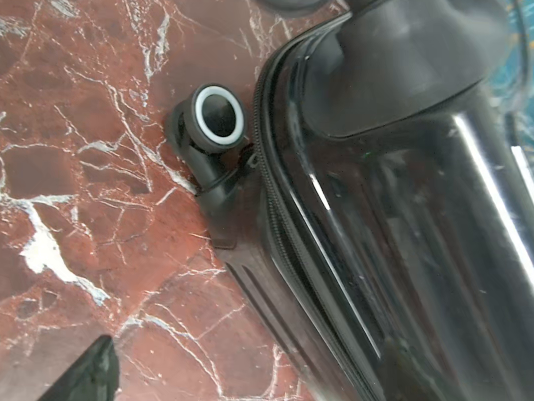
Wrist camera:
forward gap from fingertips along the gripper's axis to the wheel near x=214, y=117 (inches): 7.7
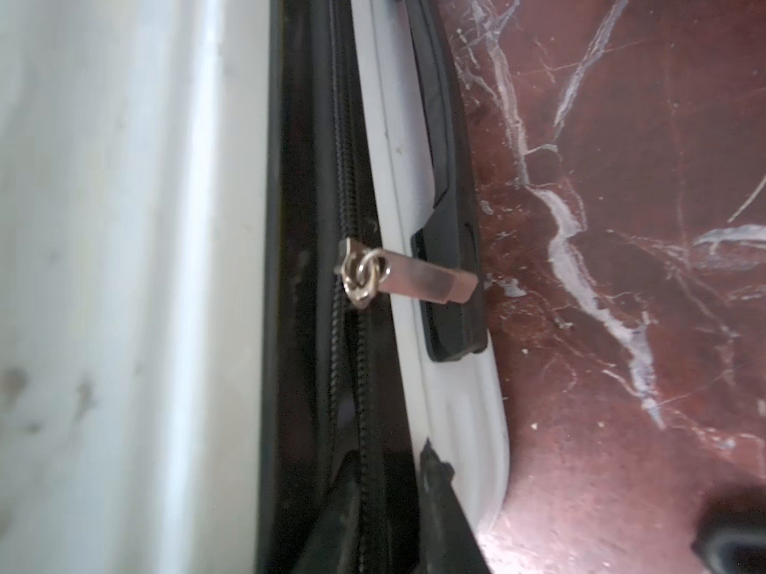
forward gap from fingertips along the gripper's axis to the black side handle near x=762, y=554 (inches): 0.2
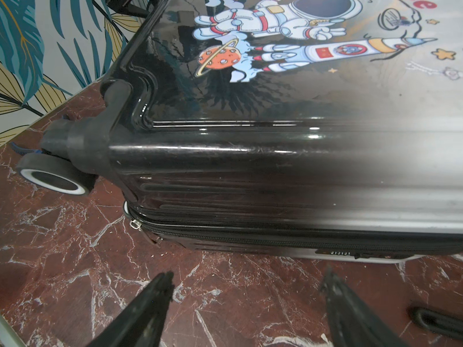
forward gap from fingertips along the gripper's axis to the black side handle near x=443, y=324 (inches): 3.0
